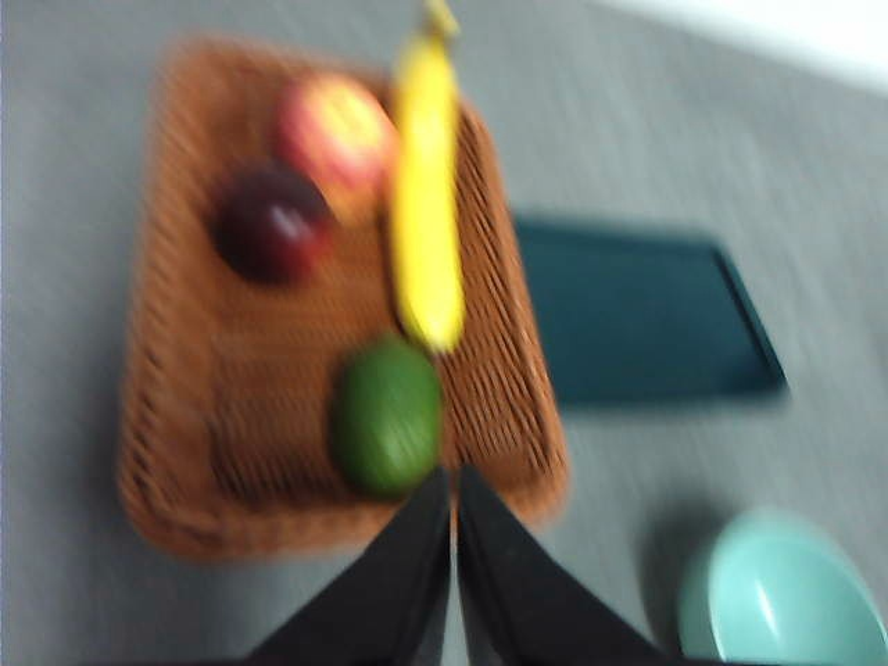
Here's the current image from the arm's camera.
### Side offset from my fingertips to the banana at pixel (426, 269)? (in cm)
1.7 cm left

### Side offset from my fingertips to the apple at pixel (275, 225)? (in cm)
9.1 cm left

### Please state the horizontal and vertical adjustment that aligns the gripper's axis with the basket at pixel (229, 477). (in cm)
10.9 cm left / 10.0 cm down

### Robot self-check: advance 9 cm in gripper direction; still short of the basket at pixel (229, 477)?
Yes

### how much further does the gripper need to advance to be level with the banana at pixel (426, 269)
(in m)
0.248 m

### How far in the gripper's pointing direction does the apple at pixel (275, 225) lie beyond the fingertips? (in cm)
21.0 cm

